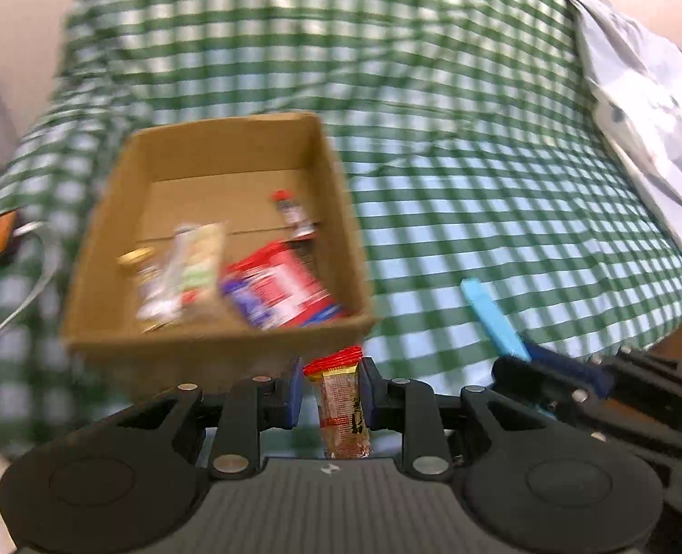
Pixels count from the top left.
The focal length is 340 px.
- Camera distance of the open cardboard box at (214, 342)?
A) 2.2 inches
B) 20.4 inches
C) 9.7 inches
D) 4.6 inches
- C)
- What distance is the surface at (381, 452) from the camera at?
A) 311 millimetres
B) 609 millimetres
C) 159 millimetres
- A)
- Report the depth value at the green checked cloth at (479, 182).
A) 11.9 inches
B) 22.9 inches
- B)
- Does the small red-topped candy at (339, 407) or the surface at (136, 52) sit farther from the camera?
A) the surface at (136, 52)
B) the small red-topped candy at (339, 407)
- A)
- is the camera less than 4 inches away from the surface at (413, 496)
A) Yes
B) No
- A)
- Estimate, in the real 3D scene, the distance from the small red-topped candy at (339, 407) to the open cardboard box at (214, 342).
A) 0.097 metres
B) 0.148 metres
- B)
